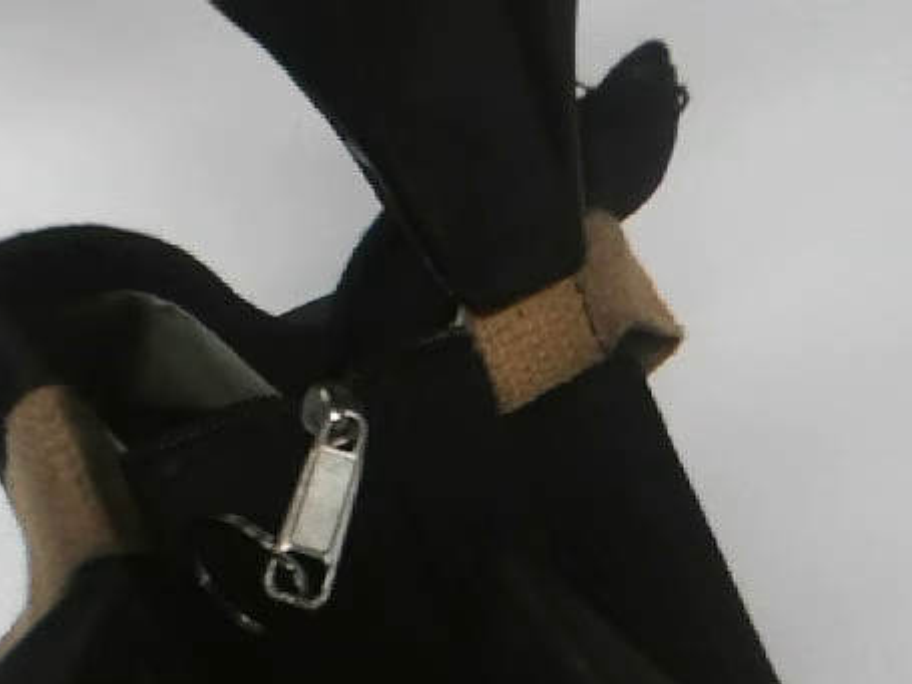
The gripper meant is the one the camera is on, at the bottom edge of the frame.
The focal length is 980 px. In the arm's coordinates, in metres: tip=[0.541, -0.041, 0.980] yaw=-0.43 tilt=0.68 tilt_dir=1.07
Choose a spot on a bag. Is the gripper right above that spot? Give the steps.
Bag: pixel (385, 660)
Where the gripper would land: (315, 651)
Offset right in the image ≈ 0.008 m
Offset up in the image ≈ -0.001 m
Image right, in the arm's axes = (cos(yaw), sin(yaw)) = (cos(-0.43), sin(-0.43)) = (0.909, -0.417)
Image up, in the arm's axes = (-sin(yaw), cos(yaw)) = (0.417, 0.909)
Move = offset right · image right + offset up · image up = 0.008 · (0.909, -0.417) + (-0.001) · (0.417, 0.909) = (0.007, -0.004) m
New position = tip + move = (0.541, -0.041) + (0.007, -0.004) = (0.548, -0.045) m
Distance to move = √(0.007² + (-0.004)²) = 0.008 m
Lined up (within 0.02 m)? 0.008 < 0.02, so yes
